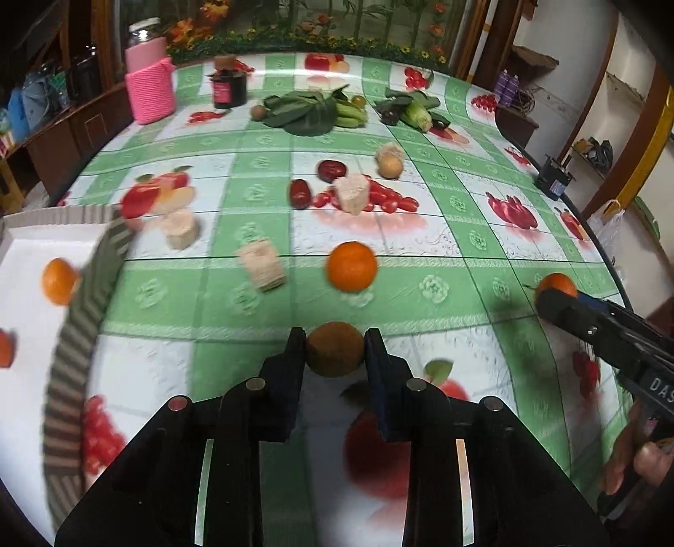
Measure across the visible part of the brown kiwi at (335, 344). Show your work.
Real size ≈ 2.5 cm
Edge pixels: (335, 321), (335, 377)
Size in the image = 377 - 321 = 56 px
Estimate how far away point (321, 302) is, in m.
0.155
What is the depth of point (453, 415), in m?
0.065
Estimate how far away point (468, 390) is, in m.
0.130
